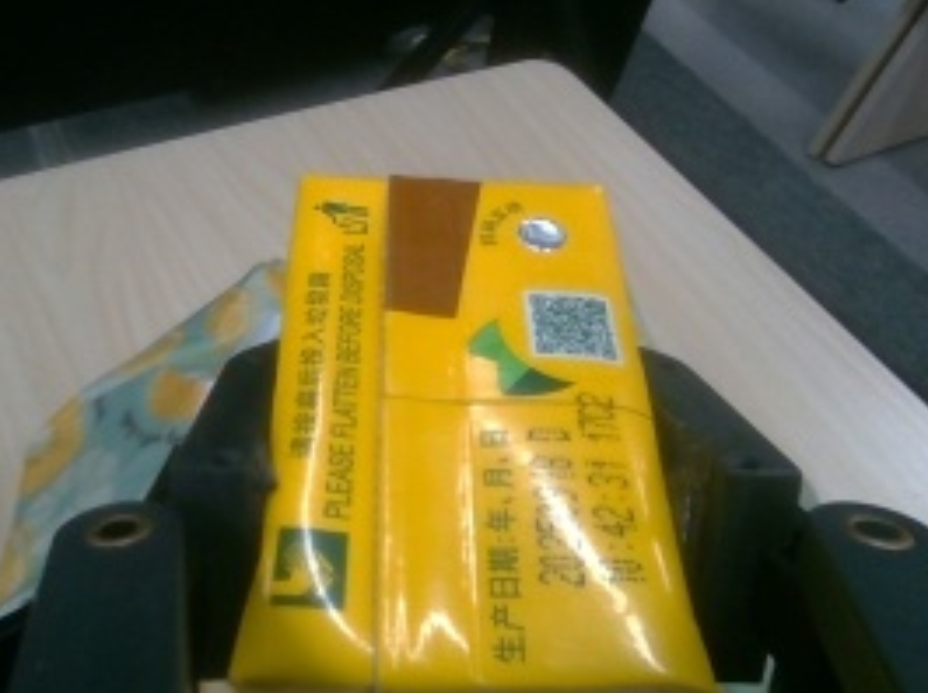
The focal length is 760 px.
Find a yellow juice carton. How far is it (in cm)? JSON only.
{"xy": [467, 635], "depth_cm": 6.8}
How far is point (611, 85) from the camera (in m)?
1.35
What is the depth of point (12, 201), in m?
0.41
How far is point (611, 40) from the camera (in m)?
1.28
